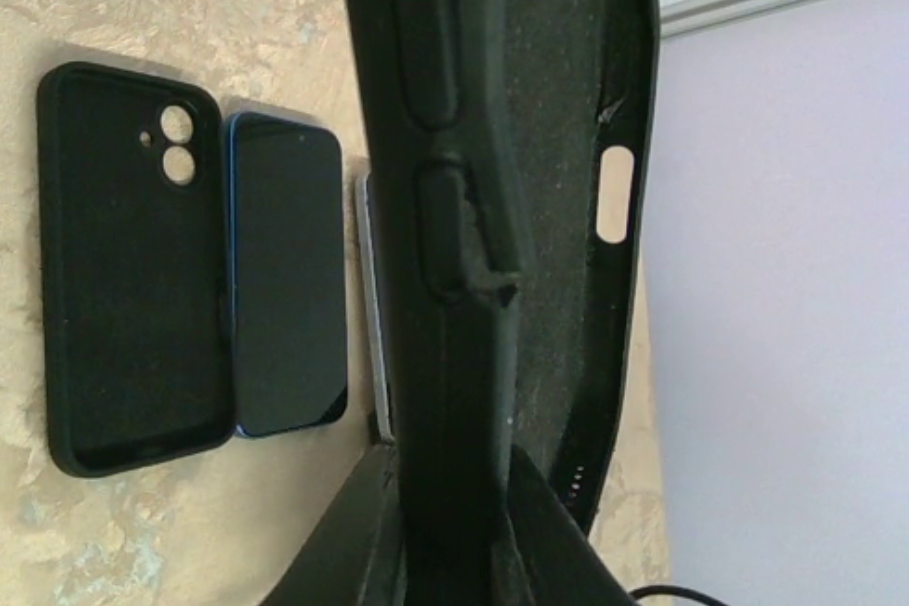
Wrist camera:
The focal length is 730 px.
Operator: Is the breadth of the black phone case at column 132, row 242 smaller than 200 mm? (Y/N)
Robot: Y
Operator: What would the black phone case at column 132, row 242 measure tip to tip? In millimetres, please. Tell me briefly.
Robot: About 152 mm, I think.
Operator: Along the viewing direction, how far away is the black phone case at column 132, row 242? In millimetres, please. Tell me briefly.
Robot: Estimated at 281 mm.
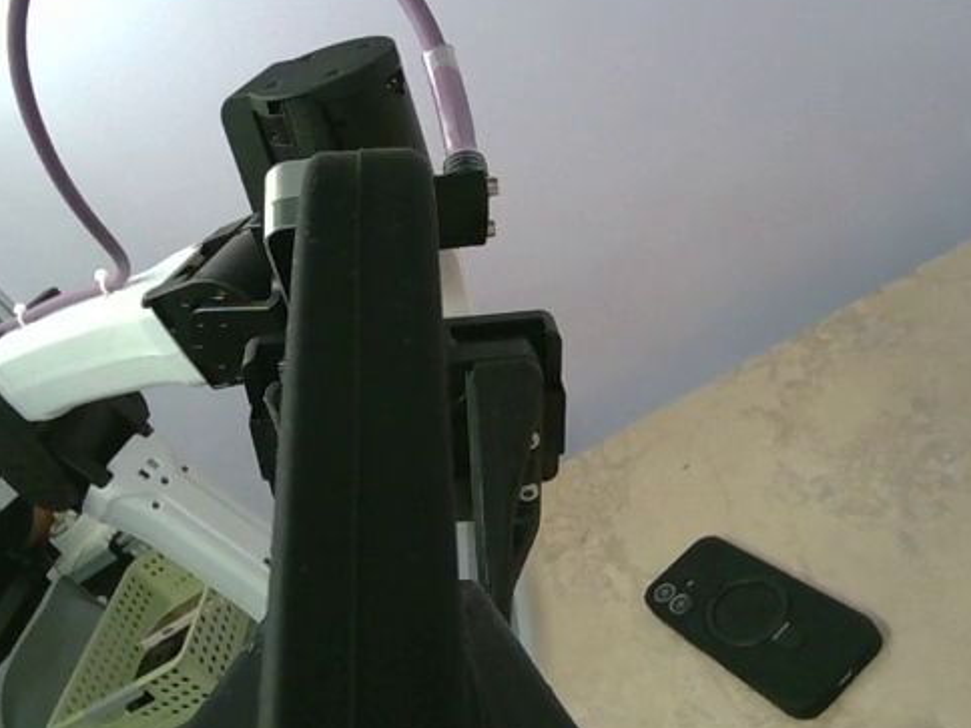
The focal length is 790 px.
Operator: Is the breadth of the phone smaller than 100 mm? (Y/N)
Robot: Y
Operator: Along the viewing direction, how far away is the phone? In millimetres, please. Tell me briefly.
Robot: Estimated at 491 mm.
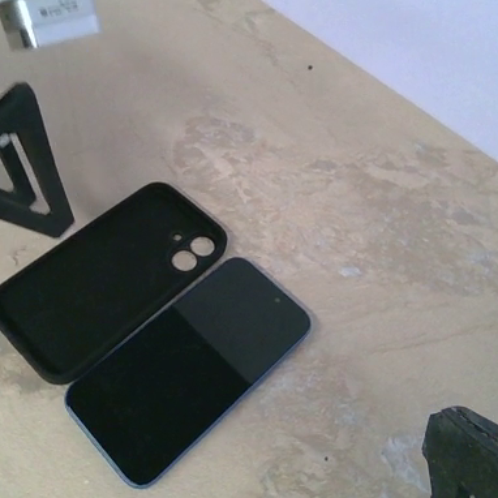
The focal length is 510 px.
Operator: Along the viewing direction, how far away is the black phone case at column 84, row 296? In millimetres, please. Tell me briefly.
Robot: Estimated at 319 mm.
